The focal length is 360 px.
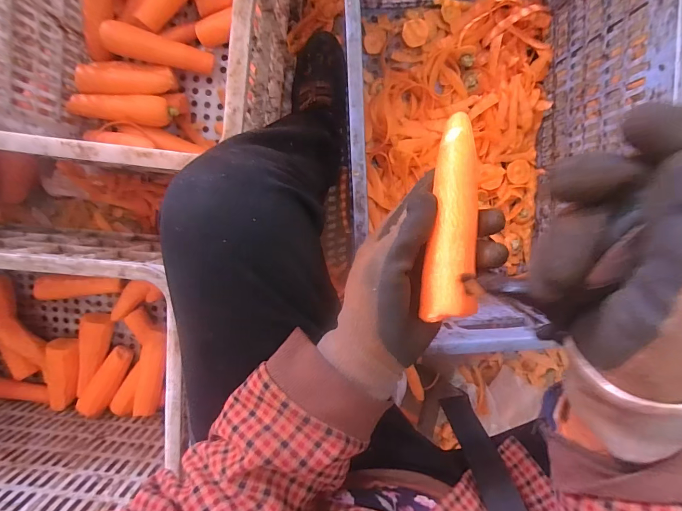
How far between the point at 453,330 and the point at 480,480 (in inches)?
6.29

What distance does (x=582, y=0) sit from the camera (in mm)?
496

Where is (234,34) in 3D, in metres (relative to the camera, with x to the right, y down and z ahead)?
(-0.103, -0.214, 0.348)

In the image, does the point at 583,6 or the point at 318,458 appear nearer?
the point at 318,458

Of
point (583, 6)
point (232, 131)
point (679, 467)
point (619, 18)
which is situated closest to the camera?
point (679, 467)

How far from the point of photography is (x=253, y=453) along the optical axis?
0.231 m

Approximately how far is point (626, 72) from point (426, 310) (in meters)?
0.419

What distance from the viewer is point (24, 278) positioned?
2.074ft

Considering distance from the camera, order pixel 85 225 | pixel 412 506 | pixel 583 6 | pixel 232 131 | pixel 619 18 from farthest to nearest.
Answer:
pixel 85 225
pixel 583 6
pixel 619 18
pixel 232 131
pixel 412 506

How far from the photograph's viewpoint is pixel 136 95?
53.4 cm

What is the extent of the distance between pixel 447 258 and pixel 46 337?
74.6 cm

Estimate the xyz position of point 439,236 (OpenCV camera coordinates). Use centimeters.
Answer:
(6.7, -1.3, 24.6)

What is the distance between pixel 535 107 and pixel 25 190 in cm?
84.0

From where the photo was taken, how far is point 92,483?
1.636ft

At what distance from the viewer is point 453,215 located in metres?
0.243

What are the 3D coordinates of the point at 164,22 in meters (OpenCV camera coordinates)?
(-0.273, -0.360, 0.555)

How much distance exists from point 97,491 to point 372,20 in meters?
0.817

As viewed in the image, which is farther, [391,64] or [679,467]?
[391,64]

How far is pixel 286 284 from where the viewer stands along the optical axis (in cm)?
25.2

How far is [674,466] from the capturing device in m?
0.188

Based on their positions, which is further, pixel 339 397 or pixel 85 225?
pixel 85 225

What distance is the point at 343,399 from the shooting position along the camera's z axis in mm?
238

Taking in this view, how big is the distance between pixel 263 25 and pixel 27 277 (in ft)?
1.951
